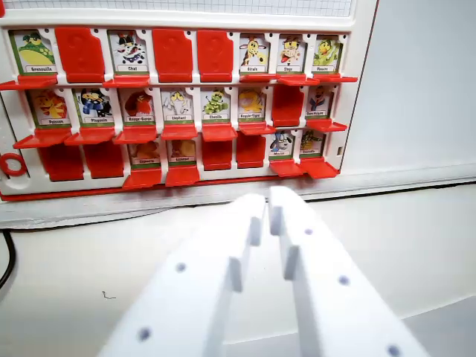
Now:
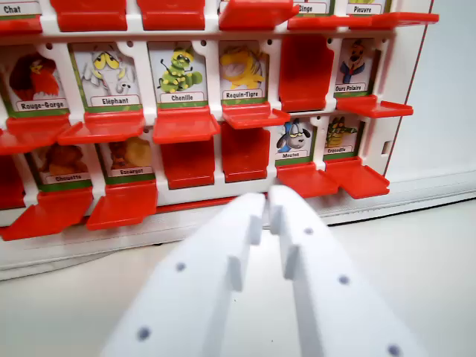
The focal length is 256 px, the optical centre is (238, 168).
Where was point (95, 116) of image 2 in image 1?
[168, 126]
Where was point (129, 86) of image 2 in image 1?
[187, 110]
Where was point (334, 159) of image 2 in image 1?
[306, 157]
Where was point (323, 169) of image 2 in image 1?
[298, 163]
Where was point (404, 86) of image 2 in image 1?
[348, 114]
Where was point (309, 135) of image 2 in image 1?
[291, 141]
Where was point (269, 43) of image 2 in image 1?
[266, 88]
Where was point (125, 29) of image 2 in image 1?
[191, 81]
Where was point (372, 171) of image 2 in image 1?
[330, 165]
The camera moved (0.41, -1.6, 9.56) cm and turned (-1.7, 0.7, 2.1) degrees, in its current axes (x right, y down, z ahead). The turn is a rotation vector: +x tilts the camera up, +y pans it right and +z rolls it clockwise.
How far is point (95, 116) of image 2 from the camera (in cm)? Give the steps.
Match in image 1: (168, 126)
Lens distortion: small
With the camera's turn undone = (168, 126) rotated by (1.7, -0.7, -2.1) degrees = (163, 121)
Shift in x = 163 - 95 = 68 px
Pixels from centre = 163 - 238 = -75 px
Depth = (focal length * move right - pixels from centre * move ahead) / shift = (256 * 0.41 - (-75) * 9.56) / 68 = (104.96 - (-717)) / 68 = 821.96 / 68 = 12.1 cm
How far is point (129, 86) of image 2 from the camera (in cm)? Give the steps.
Match in image 1: (187, 110)
Lens distortion: small
With the camera's turn undone = (187, 110) rotated by (1.7, -0.7, -2.1) degrees = (181, 104)
Shift in x = 181 - 129 = 52 px
Pixels from centre = 181 - 238 = -57 px
Depth = (focal length * move right - pixels from centre * move ahead) / shift = (256 * 0.41 - (-57) * 9.56) / 52 = (104.96 - (-544.92)) / 52 = 649.88 / 52 = 12.5 cm
